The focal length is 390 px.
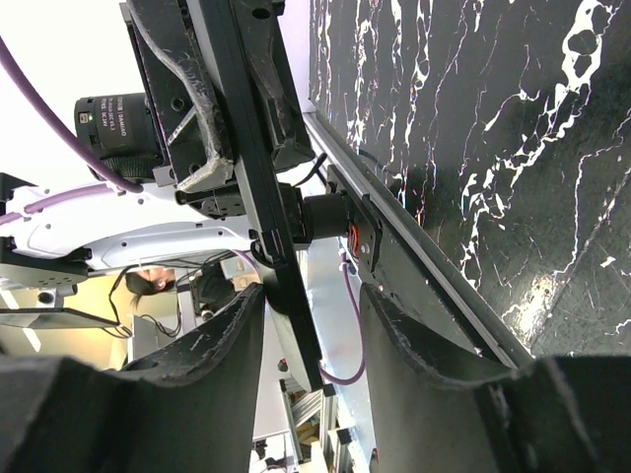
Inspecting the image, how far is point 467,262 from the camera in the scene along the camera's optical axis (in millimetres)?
313

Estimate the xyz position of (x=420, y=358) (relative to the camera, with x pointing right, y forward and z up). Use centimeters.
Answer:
(2.0, 7.5, -2.3)

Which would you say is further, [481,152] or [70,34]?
[70,34]

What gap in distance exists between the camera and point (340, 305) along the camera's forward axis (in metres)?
0.70

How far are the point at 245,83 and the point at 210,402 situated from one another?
0.297ft

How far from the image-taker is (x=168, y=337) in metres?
0.88

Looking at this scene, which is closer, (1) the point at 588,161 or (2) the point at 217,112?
(2) the point at 217,112

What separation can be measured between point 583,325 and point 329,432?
0.79m

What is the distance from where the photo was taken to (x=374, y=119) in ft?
1.47

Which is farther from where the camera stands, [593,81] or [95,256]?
[95,256]

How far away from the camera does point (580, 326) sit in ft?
0.71

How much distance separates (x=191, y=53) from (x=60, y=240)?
0.989ft

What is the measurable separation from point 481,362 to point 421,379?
1.8 centimetres

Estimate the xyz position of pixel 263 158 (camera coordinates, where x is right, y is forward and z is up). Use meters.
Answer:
(-0.018, 0.122, 0.026)

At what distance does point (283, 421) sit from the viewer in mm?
2133

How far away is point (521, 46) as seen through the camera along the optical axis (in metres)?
0.23

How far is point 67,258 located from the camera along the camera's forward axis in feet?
1.34
